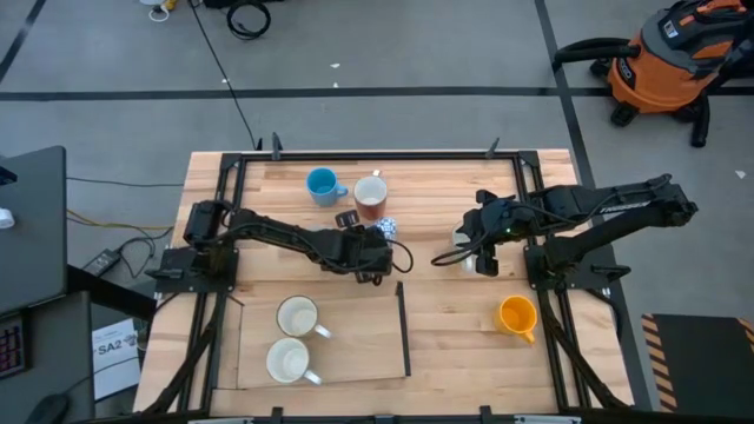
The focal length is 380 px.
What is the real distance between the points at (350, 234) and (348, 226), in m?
0.117
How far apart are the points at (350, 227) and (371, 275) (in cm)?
12.7
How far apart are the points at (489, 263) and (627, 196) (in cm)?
27.0
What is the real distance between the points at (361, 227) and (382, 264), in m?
0.174
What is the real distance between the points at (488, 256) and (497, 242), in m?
0.035
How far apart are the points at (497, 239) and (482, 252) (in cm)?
4.6
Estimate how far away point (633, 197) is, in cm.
65.9
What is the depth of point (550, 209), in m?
0.662
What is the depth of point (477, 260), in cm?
76.1
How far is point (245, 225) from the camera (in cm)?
67.1
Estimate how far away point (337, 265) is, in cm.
75.1
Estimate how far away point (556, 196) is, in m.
0.658
